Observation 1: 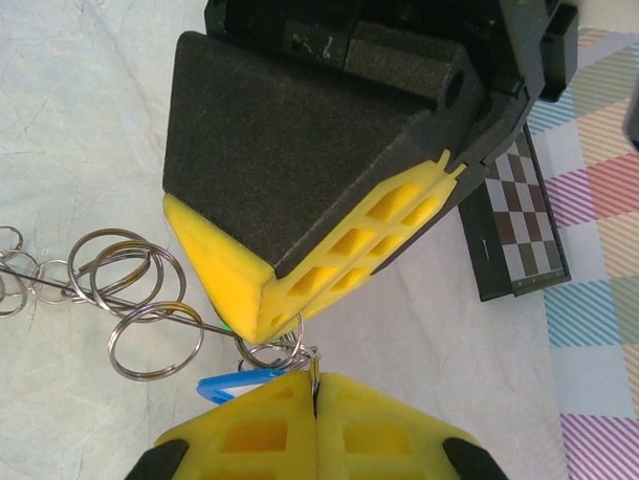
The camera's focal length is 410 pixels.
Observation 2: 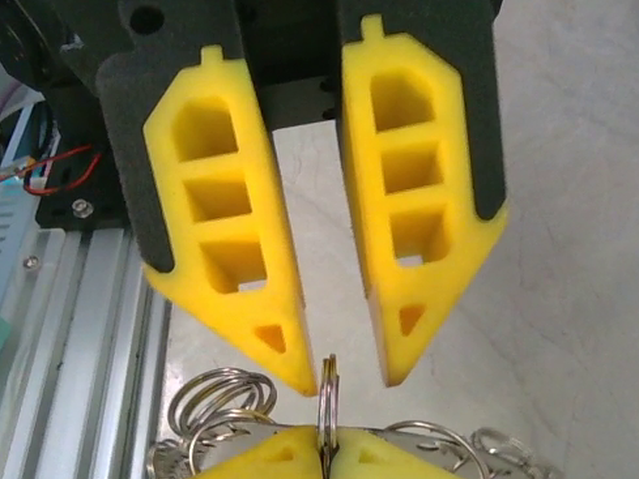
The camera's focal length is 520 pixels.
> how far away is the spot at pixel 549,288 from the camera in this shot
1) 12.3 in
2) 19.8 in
1) 12.3 in
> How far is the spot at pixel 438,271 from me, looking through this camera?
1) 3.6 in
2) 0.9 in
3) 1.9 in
1) 3.6 in
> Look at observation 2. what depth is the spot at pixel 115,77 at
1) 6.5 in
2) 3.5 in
2) 3.5 in
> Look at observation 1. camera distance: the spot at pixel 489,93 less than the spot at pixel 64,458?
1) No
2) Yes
2) Yes
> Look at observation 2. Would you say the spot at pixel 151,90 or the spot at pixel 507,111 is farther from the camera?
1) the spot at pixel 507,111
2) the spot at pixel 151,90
1) the spot at pixel 507,111
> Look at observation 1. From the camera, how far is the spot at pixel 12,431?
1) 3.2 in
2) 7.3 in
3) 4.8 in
2) 7.3 in
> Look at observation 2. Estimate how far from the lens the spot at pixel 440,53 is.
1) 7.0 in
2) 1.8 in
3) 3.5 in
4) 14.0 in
3) 3.5 in
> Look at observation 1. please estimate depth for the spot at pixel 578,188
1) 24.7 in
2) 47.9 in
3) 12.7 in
1) 24.7 in
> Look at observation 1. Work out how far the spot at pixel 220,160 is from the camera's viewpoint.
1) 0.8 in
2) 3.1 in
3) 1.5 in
2) 3.1 in
